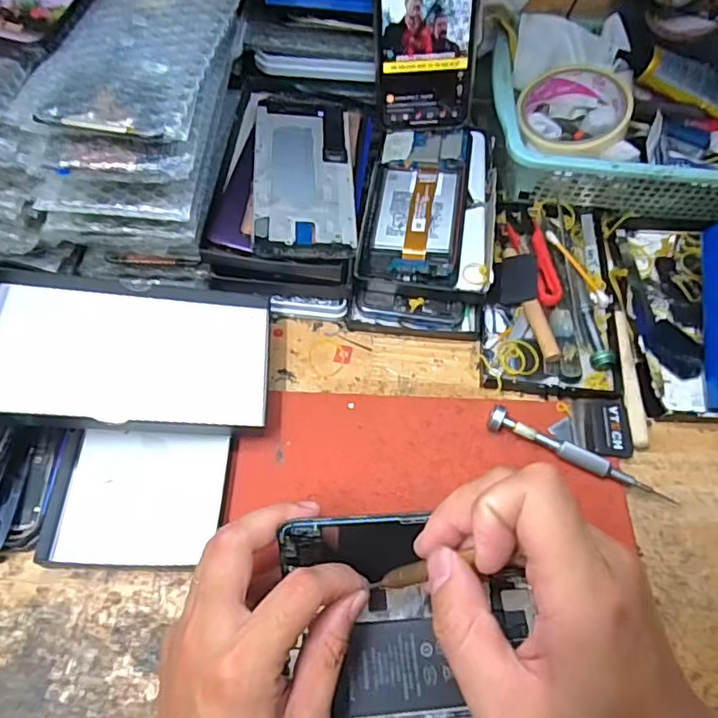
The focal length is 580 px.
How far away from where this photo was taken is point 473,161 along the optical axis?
1.540 feet

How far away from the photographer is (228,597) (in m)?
0.262

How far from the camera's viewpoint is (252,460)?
0.371 meters

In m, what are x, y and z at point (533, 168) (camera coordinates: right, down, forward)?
(0.132, -0.145, 0.438)

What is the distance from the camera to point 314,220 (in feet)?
1.300

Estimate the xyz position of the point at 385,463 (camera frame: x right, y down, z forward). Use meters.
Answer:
(0.017, 0.068, 0.376)

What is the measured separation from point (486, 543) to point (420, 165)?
0.336m

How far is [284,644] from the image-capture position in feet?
0.828

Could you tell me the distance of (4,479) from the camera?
0.344 meters

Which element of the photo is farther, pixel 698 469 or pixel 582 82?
pixel 582 82

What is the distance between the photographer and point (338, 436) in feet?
1.257

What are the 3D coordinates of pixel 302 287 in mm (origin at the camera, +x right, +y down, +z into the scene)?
(-41, -53, 424)

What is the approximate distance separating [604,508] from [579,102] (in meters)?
0.335

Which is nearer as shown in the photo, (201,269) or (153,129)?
(153,129)

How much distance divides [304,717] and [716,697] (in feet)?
0.761

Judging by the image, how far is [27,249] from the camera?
38.7cm

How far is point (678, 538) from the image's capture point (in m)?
0.364

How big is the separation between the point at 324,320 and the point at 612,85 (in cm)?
30.6

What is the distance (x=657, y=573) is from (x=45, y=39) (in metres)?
0.476

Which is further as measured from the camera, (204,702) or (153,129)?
(153,129)

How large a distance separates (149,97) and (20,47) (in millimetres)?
81

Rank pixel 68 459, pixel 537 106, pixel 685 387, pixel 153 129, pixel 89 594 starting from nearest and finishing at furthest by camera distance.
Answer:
pixel 153 129, pixel 89 594, pixel 68 459, pixel 685 387, pixel 537 106

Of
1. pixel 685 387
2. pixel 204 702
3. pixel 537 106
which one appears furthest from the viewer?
pixel 537 106
